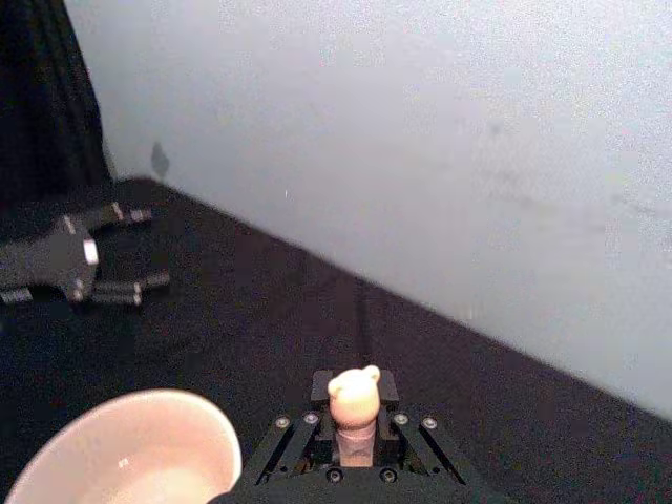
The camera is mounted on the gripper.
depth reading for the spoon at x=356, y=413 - 5.3 inches
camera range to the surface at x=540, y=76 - 12.9 inches
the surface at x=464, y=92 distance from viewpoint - 14.6 inches
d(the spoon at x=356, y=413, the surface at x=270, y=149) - 19.0 inches
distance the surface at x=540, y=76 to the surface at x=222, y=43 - 15.8 inches
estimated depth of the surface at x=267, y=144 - 22.3 inches
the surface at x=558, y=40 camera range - 12.3 inches
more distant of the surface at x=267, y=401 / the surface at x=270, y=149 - The surface at x=270, y=149
